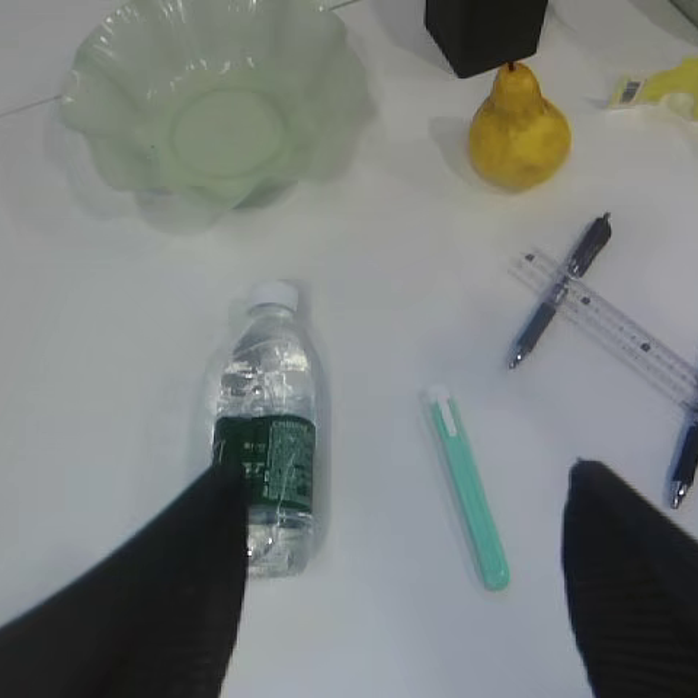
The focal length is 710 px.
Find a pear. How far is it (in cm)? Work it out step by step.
Position in the image: (518, 134)
Opposite edges: (480, 109), (568, 154)
Size in the image = sqrt((568 - 480)^2 + (154 - 109)^2) = 99 px
True size: about 7.1 cm
Distance from the camera = focal length * true size / size in the image = 710 * 7.1 / 99 = 50.9 cm
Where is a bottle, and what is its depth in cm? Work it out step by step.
Position in the image: (266, 403)
Opposite edges: (261, 576), (268, 283)
Size in the image = sqrt((268 - 261)^2 + (576 - 283)^2) = 293 px
True size: about 18.0 cm
Distance from the camera = focal length * true size / size in the image = 710 * 18.0 / 293 = 43.6 cm
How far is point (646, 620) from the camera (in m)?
0.09
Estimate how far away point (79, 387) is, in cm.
47.7
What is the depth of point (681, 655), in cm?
7.6
